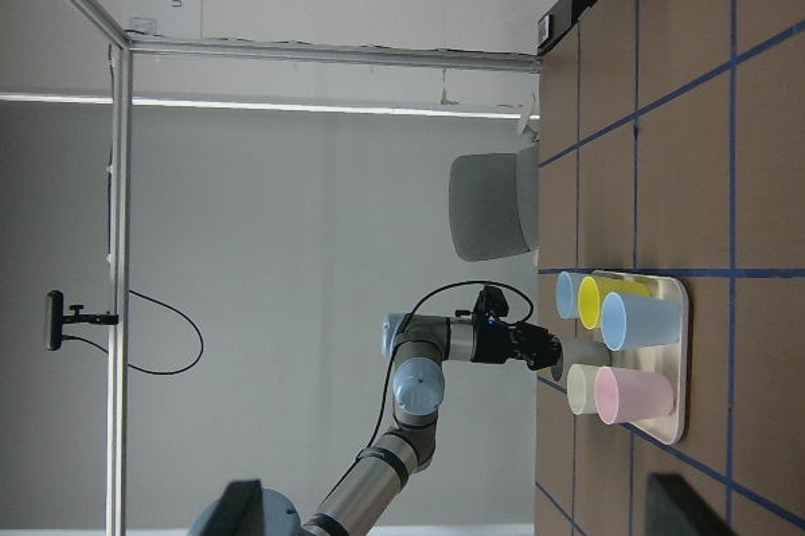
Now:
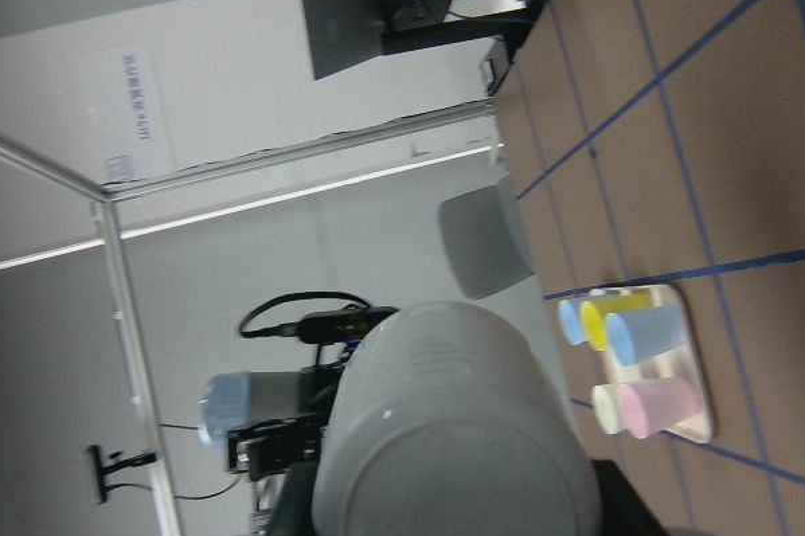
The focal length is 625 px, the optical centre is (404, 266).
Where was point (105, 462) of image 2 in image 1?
[65, 311]
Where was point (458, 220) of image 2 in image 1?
[471, 179]
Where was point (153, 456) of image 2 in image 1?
[116, 318]
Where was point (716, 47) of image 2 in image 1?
out of view
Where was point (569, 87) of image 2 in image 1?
[632, 56]
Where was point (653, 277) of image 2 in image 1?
[663, 270]
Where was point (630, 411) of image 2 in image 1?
[603, 396]
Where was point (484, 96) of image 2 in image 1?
[535, 51]
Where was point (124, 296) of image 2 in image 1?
[120, 153]
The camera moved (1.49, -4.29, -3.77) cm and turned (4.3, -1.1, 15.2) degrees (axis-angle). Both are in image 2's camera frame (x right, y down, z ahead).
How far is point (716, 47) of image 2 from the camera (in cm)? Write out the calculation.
In image 1: out of view, so can't triangulate
Depth ≈ 63.7 cm
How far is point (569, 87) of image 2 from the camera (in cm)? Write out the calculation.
In image 1: (632, 56)
Lens distortion: small
Corrected for the turn = (632, 56) rotated by (-4.3, 1.1, -15.2) degrees = (584, 53)
Shift in y = 53 - 87 = -34 px
Pixels from centre = 53 - 266 = -213 px
Depth = (focal length × move down - pixels from centre × move ahead) / shift = (625 × (-4.29) - (-213) × (-3.77)) / (-34) = (-2681.25 - 803.01) / (-34) = -3484.26 / (-34) = 102.5 cm
